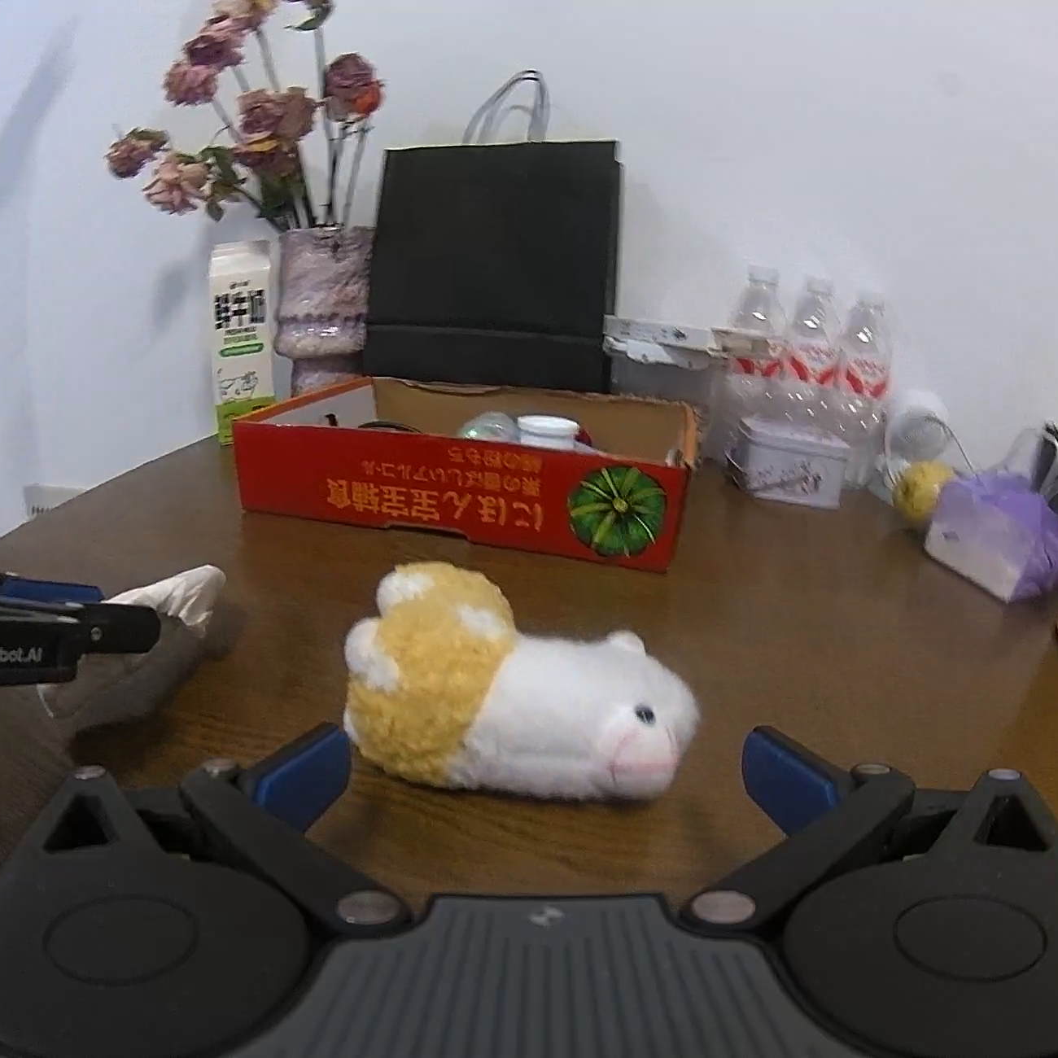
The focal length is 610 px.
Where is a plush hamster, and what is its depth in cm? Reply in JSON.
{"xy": [454, 699], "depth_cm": 17.6}
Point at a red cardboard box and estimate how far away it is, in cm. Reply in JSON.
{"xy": [304, 453], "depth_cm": 38.8}
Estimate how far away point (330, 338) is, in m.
0.581
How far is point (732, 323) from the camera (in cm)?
59.8
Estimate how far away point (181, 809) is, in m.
0.074
